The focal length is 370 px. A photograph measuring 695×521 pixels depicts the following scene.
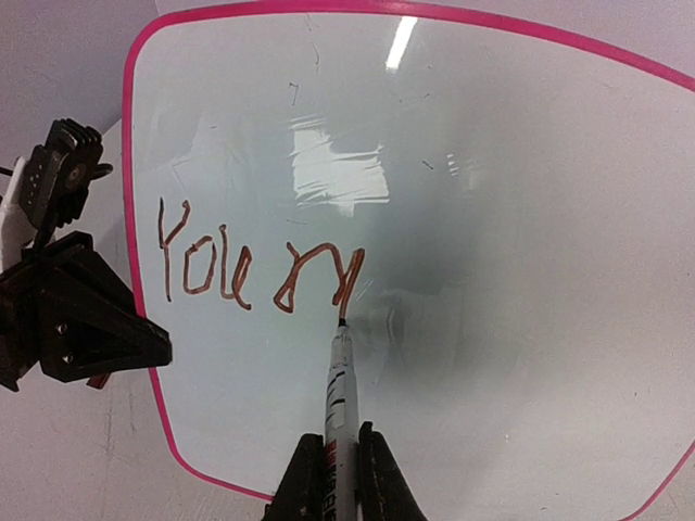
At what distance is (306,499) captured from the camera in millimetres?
66

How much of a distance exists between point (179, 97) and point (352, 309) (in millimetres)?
115

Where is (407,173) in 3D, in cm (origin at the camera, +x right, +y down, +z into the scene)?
(2.5, -3.2, 13.1)

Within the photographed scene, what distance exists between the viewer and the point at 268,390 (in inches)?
7.06

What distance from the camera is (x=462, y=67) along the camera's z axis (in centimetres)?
11.3

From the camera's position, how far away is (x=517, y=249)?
0.435 ft

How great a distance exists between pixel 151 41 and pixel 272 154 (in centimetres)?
7.7

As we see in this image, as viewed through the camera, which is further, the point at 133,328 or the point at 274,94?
the point at 133,328

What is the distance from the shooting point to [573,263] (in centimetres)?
13.0

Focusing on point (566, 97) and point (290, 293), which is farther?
point (290, 293)

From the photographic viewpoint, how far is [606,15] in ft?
0.942

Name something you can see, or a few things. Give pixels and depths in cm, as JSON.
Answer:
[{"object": "white marker", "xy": [339, 392], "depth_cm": 11.3}]

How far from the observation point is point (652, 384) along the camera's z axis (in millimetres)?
139

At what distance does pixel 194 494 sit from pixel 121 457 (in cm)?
7.7

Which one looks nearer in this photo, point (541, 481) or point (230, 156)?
point (230, 156)

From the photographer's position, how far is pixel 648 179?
0.111 metres

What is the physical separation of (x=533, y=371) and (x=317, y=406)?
0.105m

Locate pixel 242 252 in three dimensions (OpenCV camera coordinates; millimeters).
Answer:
(-41, -4, 155)
